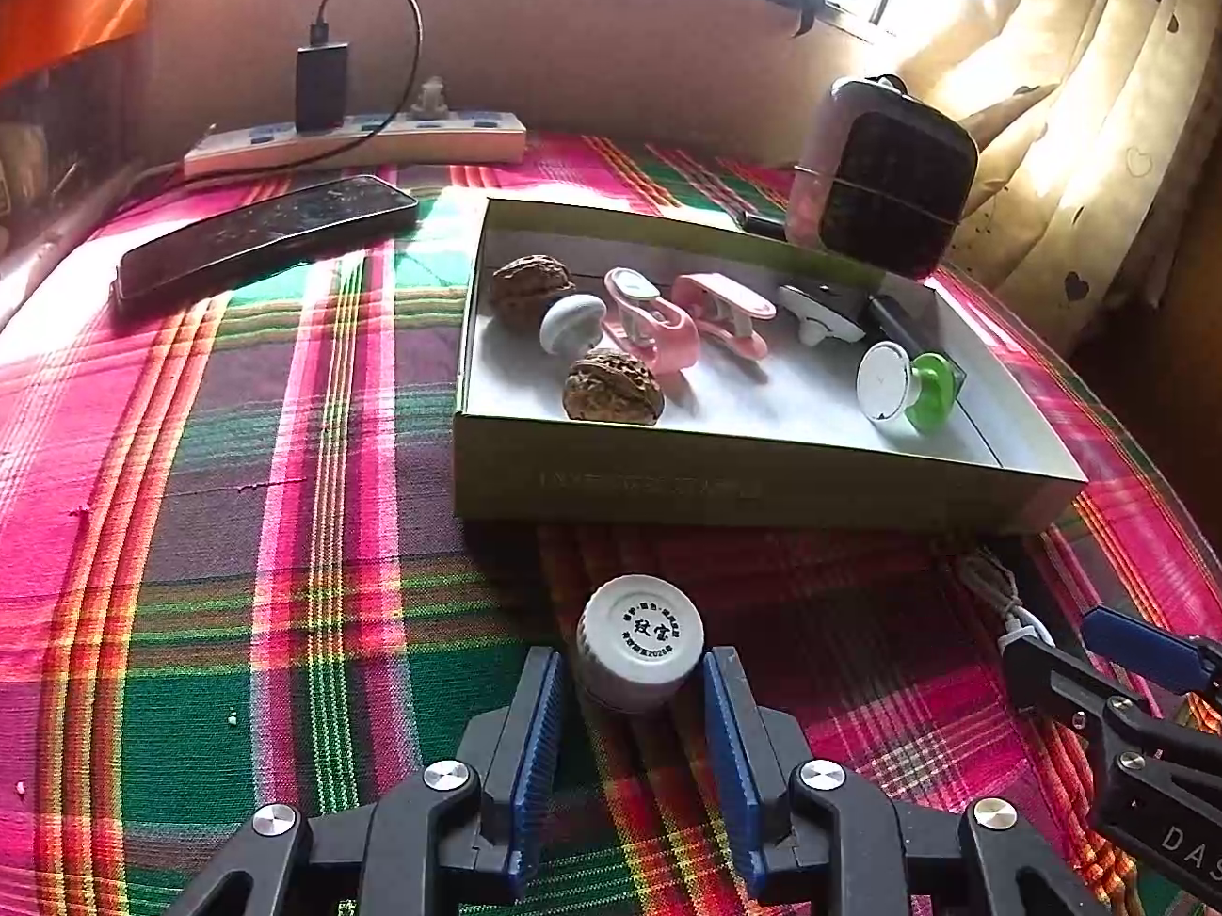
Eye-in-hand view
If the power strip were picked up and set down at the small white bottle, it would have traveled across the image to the right.
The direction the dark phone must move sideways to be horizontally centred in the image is right.
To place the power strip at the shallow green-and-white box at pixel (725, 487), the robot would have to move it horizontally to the right in the image.
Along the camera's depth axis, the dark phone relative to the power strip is closer.
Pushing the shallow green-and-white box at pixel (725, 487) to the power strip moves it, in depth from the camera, farther
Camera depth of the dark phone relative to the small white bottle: farther.
